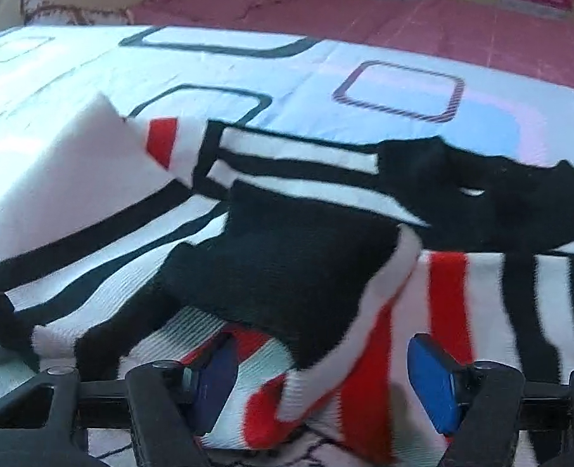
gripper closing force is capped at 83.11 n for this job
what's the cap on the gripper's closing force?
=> 83.11 n
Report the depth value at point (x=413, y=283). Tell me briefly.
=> Estimated at 0.208 meters.
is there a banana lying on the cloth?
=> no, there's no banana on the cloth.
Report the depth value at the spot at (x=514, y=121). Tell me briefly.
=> It's about 0.358 meters away.
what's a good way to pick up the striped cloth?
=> pinch a raised fold gently and lift slowly so the cloth doesn't snag or slip.
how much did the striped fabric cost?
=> i can't tell the price of the fabric from a photo.
